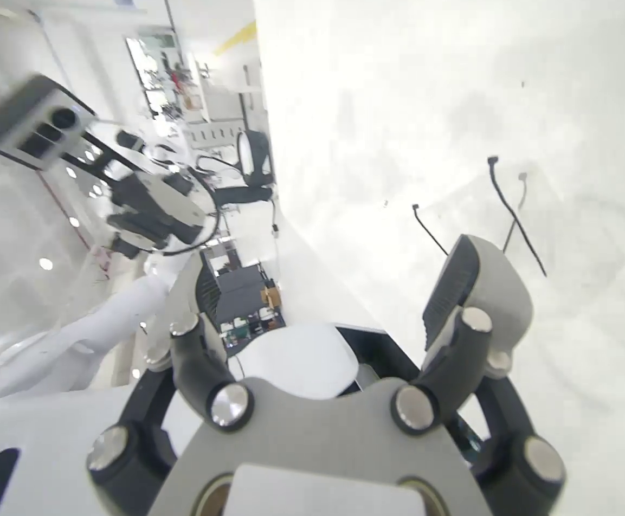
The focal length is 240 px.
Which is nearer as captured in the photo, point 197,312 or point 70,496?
point 197,312

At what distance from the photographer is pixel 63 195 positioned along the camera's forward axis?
565.0cm

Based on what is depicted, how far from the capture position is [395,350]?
0.706m

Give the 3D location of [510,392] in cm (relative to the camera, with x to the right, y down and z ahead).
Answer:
(5.7, 3.8, 7.0)

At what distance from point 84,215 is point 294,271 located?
587.7cm

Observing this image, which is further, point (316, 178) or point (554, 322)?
point (316, 178)

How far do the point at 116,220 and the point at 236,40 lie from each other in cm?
358.9

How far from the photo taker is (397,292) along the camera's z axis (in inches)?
12.80

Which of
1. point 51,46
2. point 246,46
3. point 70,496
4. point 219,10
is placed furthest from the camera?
point 51,46

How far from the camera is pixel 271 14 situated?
411 mm

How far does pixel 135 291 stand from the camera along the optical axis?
55.9 centimetres

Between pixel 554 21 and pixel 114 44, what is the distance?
7.553 m

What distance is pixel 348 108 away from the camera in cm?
29.6

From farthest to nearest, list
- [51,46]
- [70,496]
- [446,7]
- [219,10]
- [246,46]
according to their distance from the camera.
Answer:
[51,46]
[219,10]
[246,46]
[70,496]
[446,7]

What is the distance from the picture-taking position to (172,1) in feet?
14.801

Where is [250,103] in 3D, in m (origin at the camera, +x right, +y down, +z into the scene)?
(-0.806, -2.019, 2.992)

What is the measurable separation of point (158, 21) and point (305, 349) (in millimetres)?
7343

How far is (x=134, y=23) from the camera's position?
4615 millimetres

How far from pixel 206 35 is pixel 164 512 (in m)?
5.396

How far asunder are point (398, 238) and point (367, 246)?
75 millimetres

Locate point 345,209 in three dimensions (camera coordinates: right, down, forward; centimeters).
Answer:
(5.5, -8.0, 38.4)

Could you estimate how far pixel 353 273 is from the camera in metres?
0.424
